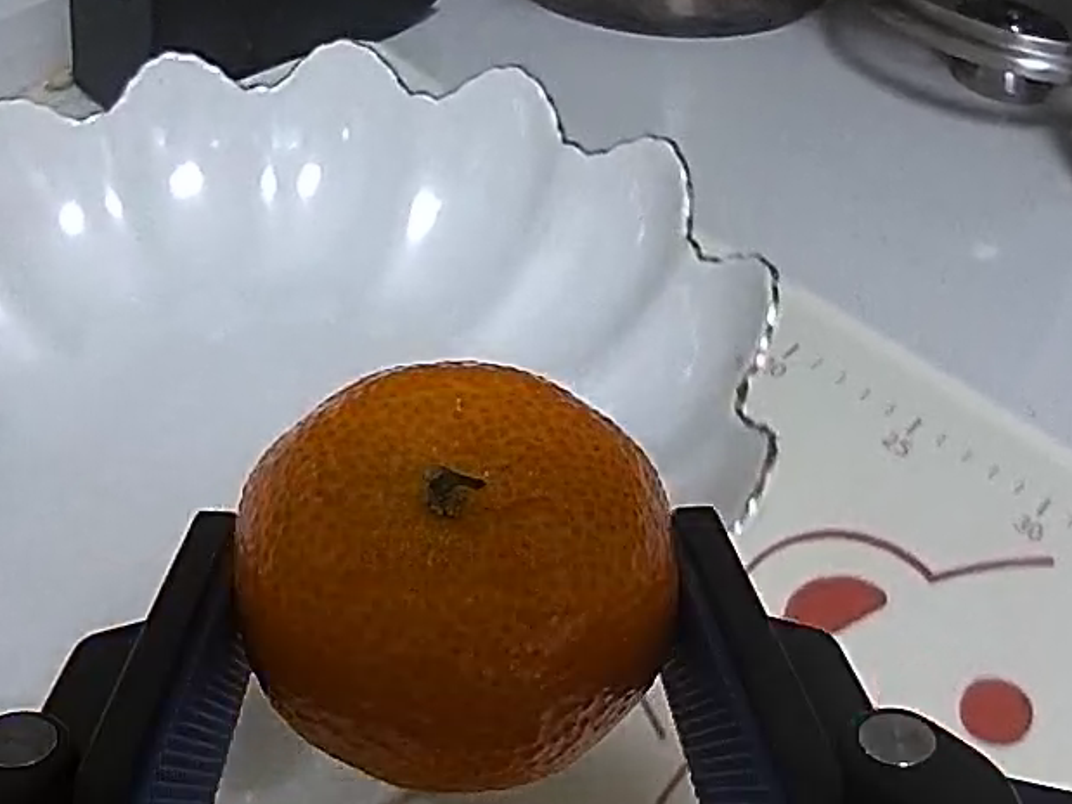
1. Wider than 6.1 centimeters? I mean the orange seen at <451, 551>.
No.
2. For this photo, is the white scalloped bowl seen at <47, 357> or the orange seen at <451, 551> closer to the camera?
The orange is nearer the lens.
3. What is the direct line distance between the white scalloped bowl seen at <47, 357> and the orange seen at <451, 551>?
They're about 27.6 centimeters apart.
